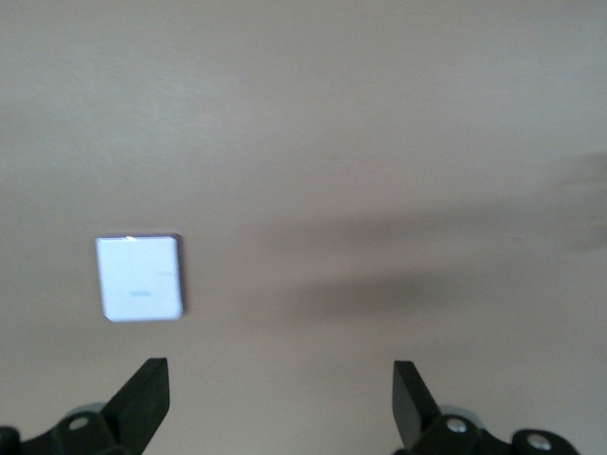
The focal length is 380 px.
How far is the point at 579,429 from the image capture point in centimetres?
44.4

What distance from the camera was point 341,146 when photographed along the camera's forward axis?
1.249 feet

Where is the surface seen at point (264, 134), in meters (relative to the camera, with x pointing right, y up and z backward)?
(-0.038, 0.091, -0.377)

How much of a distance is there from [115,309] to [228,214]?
15.6cm

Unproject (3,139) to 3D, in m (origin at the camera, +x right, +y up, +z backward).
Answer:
(-0.288, 0.085, -0.370)

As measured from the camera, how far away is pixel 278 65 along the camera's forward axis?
0.367m

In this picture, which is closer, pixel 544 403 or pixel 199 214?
pixel 199 214

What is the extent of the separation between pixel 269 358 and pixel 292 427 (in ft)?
0.294

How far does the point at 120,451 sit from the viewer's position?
3.60 inches

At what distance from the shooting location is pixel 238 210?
388 millimetres

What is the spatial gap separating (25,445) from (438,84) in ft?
1.297

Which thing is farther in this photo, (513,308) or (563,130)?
(513,308)

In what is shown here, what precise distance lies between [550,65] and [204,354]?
0.464 metres

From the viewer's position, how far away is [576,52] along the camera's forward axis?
1.221 ft

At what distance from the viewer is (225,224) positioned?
390 millimetres

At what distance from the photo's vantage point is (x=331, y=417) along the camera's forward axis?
1.413 feet

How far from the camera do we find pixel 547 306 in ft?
1.366

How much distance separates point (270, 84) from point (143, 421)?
1.039 ft

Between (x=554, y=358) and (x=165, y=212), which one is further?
(x=554, y=358)

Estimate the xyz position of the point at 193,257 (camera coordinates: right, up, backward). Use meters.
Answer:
(-0.113, -0.031, -0.395)

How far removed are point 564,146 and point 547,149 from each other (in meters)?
0.019
